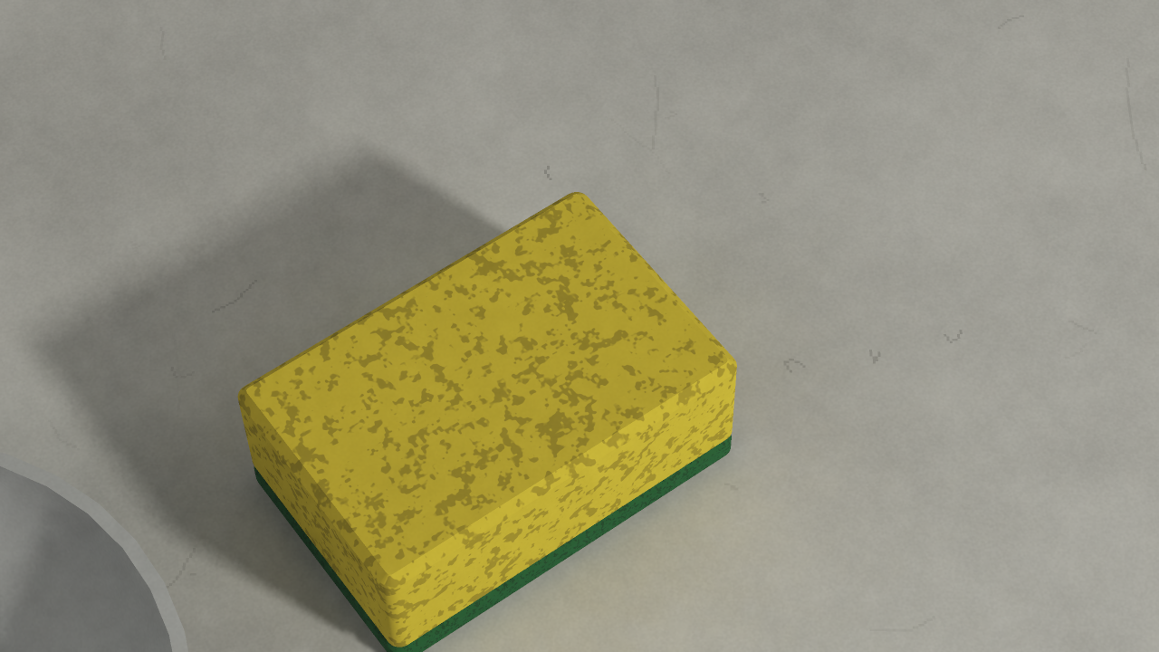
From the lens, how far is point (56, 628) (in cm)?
52.4

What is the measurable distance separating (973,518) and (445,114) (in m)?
0.159

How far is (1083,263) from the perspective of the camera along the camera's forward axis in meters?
0.584

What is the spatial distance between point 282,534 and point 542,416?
0.219ft

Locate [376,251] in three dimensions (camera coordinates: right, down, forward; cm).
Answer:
(-4.6, -1.7, 58.7)

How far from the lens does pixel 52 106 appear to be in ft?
2.006

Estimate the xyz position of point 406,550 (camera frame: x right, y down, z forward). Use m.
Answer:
(-0.034, 0.044, 0.505)

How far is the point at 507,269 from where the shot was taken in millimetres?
541

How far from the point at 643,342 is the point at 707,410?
0.064 feet

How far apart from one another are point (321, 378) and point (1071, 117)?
0.640ft

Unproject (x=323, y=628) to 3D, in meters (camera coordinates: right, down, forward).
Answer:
(-0.053, 0.063, 0.535)

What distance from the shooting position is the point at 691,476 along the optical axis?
0.553 meters

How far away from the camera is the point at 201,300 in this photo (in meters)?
0.581

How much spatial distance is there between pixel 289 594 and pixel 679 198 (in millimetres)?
131

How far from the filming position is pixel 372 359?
52.9cm

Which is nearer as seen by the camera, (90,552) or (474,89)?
(90,552)

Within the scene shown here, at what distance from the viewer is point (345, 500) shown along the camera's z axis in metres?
0.511

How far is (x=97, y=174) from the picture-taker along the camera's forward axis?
60.0 centimetres

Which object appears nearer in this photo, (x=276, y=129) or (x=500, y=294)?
(x=500, y=294)

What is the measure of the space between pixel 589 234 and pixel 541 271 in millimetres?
14
